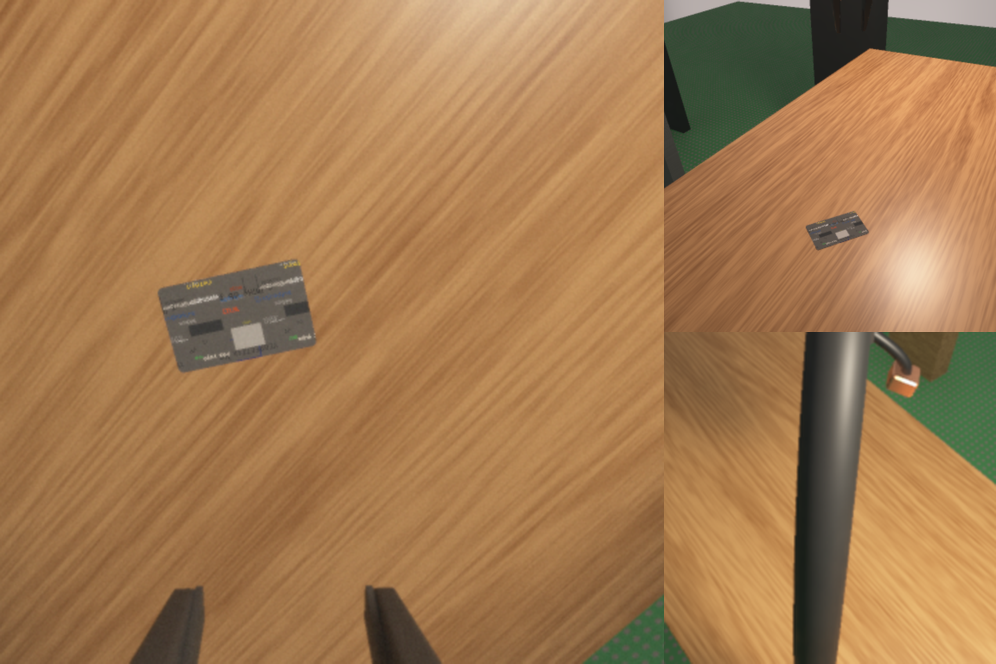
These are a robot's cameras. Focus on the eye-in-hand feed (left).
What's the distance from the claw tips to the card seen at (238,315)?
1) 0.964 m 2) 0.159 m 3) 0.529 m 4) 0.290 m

4)

